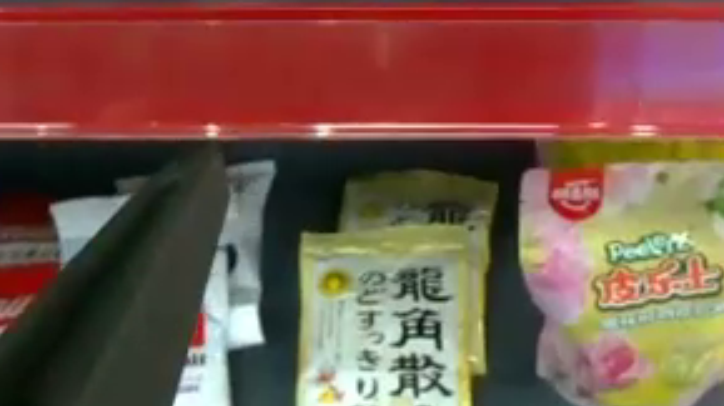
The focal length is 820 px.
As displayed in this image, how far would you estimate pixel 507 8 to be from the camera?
23.1 centimetres

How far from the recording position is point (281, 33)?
24.3 centimetres

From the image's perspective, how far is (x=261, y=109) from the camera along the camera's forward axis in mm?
253

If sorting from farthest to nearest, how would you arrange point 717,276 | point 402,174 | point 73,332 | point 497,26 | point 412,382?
1. point 402,174
2. point 412,382
3. point 717,276
4. point 497,26
5. point 73,332

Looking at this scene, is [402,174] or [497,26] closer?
[497,26]

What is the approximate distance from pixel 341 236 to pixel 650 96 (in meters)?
0.457

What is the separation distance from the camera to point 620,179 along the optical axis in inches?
18.92

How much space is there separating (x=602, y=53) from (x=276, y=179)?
0.540m

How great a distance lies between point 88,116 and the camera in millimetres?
263

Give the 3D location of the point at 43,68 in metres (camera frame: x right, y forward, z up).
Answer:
(-0.093, 0.259, 0.040)

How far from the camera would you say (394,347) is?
605mm

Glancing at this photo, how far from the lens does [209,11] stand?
0.803 feet

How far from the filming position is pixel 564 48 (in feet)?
0.760

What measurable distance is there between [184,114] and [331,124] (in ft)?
0.147

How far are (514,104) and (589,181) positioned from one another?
260 millimetres

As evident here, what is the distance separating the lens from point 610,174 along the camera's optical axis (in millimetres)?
481

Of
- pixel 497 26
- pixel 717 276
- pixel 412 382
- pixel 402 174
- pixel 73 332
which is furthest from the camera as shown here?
pixel 402 174

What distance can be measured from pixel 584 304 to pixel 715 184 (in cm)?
10.9

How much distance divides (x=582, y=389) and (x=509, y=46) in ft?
1.284

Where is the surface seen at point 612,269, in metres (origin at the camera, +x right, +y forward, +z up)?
(0.153, 0.489, -0.041)

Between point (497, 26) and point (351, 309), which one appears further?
point (351, 309)

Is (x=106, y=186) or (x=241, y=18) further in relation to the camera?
(x=106, y=186)

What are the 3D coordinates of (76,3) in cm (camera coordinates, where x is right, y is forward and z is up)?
(-8.2, 25.2, 5.8)
